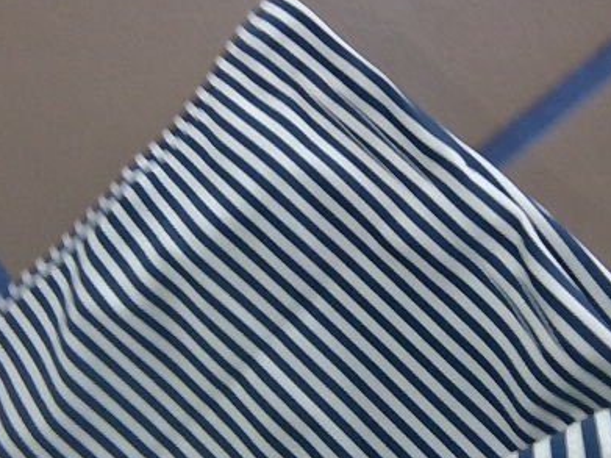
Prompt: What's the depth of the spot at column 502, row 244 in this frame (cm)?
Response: 22.0 centimetres.

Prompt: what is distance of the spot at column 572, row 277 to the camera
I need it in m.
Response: 0.214 metres.

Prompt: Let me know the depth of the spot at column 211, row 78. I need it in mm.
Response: 253 millimetres.

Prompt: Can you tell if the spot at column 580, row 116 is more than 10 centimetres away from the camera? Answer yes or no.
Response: Yes.

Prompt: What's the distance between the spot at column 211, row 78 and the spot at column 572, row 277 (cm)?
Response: 13.6 centimetres.

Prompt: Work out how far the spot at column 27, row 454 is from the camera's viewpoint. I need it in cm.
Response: 24.6 centimetres.

